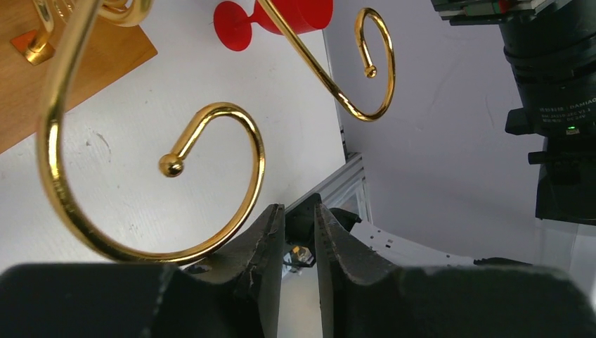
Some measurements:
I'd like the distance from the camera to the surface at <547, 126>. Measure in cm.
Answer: Around 23.1 cm
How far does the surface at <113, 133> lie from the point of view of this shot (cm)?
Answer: Around 36.3 cm
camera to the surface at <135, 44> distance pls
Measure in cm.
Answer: Around 35.6 cm
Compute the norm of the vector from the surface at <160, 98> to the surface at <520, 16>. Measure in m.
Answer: Around 0.391 m
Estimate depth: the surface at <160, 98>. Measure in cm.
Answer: Around 40.4 cm
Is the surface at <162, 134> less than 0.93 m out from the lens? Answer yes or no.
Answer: Yes
